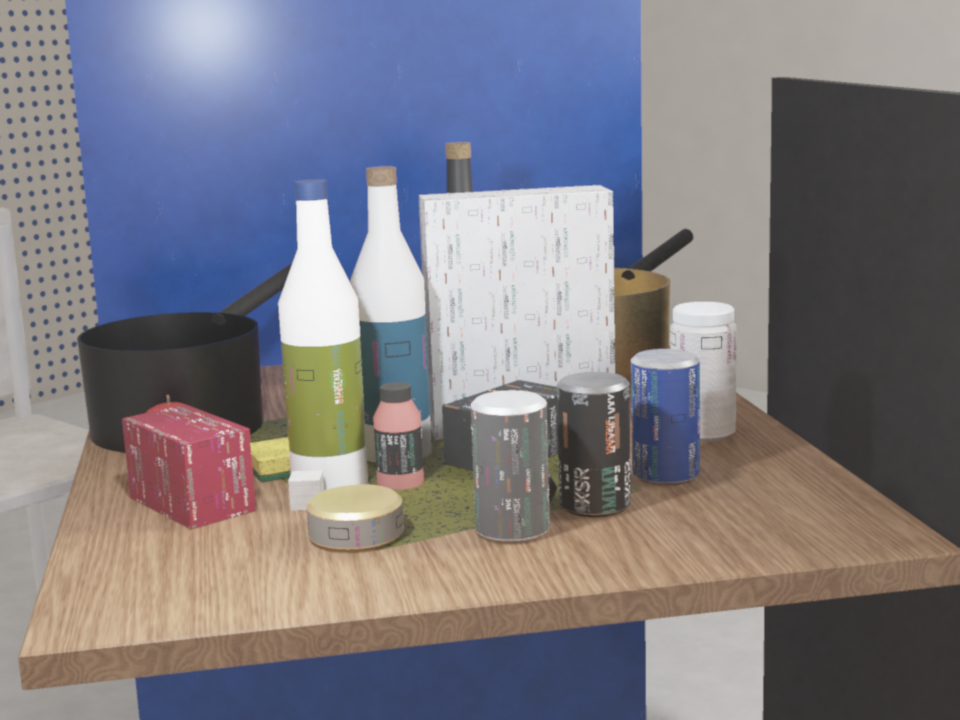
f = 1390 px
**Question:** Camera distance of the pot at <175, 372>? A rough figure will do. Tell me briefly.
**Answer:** The camera is 1.5 meters from the pot at <175, 372>.

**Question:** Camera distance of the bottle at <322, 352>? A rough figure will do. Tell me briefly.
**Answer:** The camera is 1.3 meters from the bottle at <322, 352>.

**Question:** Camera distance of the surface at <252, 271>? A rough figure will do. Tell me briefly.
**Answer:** The camera is 1.9 meters from the surface at <252, 271>.

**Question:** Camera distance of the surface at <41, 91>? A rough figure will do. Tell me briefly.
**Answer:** The camera is 4.3 meters from the surface at <41, 91>.

